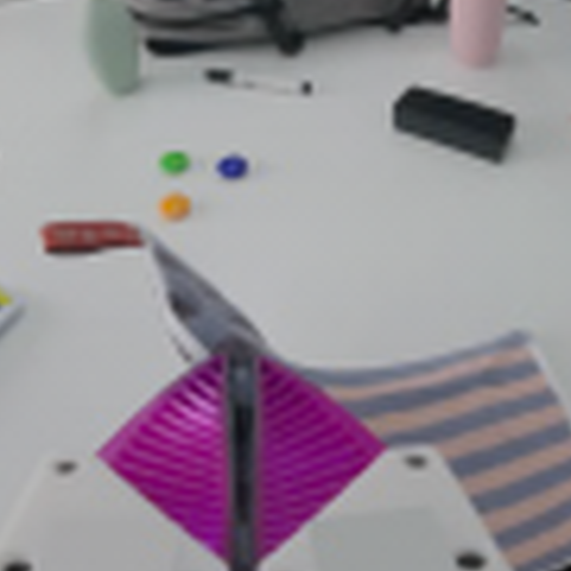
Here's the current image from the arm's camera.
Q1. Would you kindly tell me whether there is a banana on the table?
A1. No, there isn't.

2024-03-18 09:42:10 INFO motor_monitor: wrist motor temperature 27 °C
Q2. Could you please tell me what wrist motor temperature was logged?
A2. The logged wrist motor temperature was 27 °C.

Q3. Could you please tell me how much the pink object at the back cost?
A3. I'm sorry, but the photo doesn't show its price, so I can't tell.

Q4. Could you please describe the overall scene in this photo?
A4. A gripper with ribbed magenta fingers reaches over a white table, close to a trowel-like tool with a red handle and a striped cloth. Further back are three small round items in green, blue and orange, along with a marker and a dark block. A grey and black bag, a pale green object and a pink one stand at the far edge.

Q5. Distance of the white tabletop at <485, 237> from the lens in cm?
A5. 46.9 cm

